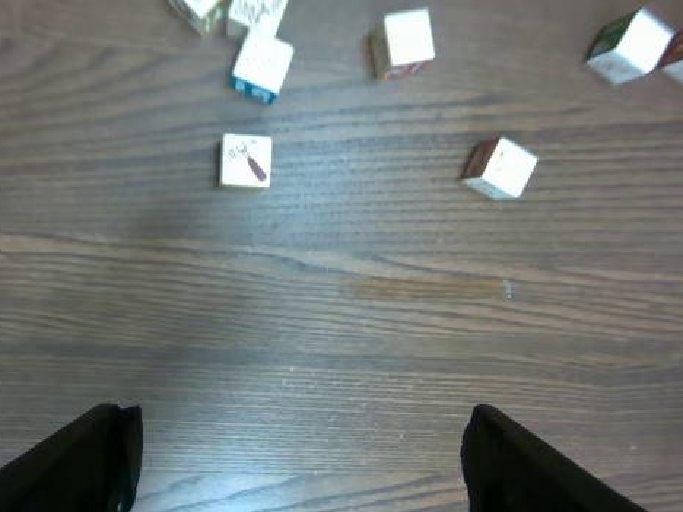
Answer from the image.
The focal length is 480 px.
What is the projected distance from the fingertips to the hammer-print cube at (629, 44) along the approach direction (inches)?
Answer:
11.0 in.
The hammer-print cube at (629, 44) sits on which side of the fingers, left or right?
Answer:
Right, I think.
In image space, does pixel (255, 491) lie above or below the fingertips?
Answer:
In the image, pixel (255, 491) is below the fingertips.
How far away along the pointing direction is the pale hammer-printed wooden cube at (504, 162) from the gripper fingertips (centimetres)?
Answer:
23.9 cm.
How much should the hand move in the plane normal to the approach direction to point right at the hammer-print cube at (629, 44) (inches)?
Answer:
Move 9.2 in to the right and 2.6 in up.
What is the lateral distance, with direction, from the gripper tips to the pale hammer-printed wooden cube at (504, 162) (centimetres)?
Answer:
Estimate: 14.6 cm to the right.
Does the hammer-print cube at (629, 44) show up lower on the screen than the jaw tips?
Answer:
No.
